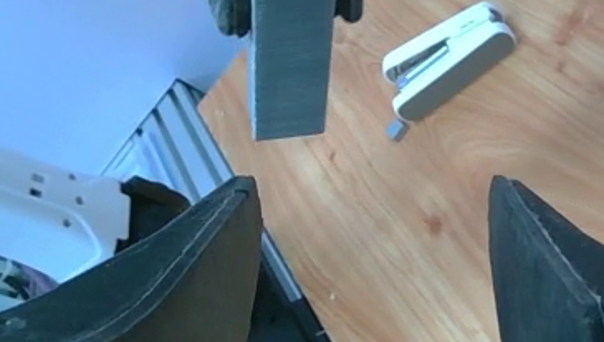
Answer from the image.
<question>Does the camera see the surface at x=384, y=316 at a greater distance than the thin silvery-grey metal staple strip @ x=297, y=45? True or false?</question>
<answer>True</answer>
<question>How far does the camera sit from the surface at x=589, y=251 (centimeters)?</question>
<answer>Roughly 9.7 cm</answer>
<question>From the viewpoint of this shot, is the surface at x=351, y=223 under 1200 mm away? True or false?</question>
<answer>True</answer>
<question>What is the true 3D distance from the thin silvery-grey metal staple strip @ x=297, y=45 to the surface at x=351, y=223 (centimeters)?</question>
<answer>Roughly 45.7 cm</answer>
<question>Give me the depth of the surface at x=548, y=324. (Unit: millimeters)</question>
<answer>Roughly 90 mm</answer>
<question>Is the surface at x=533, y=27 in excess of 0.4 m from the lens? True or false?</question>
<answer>True</answer>
